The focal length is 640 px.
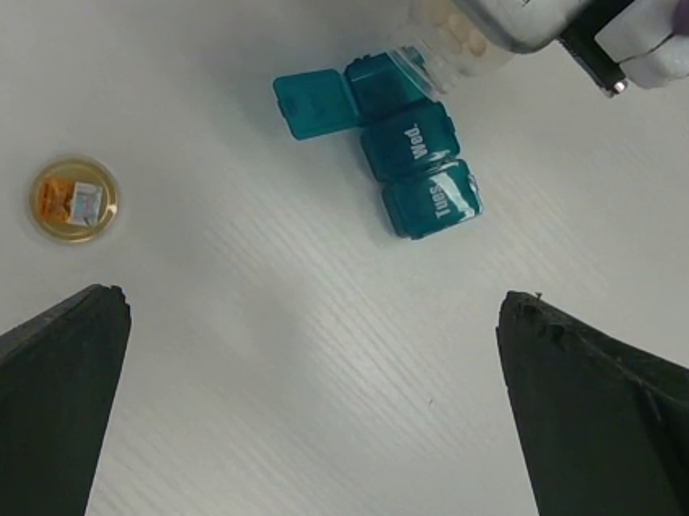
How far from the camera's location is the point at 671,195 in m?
0.345

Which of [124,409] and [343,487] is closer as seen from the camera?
[124,409]

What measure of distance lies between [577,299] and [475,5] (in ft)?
0.785

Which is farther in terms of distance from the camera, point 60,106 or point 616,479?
point 60,106

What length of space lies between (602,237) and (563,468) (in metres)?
0.247

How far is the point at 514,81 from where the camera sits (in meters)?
0.326

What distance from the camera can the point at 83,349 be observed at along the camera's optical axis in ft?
0.398

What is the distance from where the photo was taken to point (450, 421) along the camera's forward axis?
31.7cm

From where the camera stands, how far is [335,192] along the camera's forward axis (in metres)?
0.305

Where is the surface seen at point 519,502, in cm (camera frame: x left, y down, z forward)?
(-8.6, 12.1, 32.4)

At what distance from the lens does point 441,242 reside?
31.7 cm

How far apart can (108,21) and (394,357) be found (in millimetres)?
206

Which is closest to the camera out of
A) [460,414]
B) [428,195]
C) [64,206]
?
[64,206]

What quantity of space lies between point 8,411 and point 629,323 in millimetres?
316

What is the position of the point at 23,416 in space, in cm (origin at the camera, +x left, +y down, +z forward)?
(4.9, 2.4, 9.7)

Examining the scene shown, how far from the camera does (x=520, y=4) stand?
0.396ft

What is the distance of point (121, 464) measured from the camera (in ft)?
0.927

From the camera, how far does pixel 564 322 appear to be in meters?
0.120

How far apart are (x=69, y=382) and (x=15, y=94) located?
210 millimetres

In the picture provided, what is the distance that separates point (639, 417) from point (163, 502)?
0.815 feet

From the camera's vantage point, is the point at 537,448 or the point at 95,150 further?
the point at 95,150

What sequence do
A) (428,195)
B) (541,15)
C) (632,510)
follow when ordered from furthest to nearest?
1. (428,195)
2. (541,15)
3. (632,510)

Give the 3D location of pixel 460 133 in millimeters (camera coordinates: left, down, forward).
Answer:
(-58, -63, 320)
